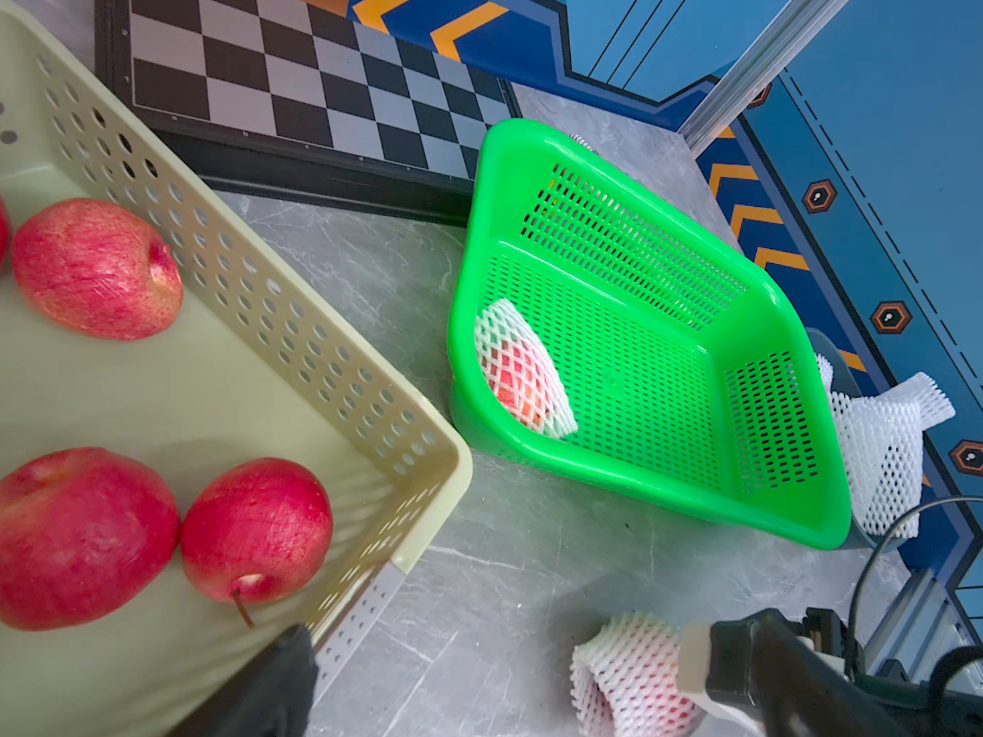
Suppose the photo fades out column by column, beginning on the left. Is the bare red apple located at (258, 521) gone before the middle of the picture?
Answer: yes
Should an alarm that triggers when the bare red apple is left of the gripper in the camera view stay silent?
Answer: no
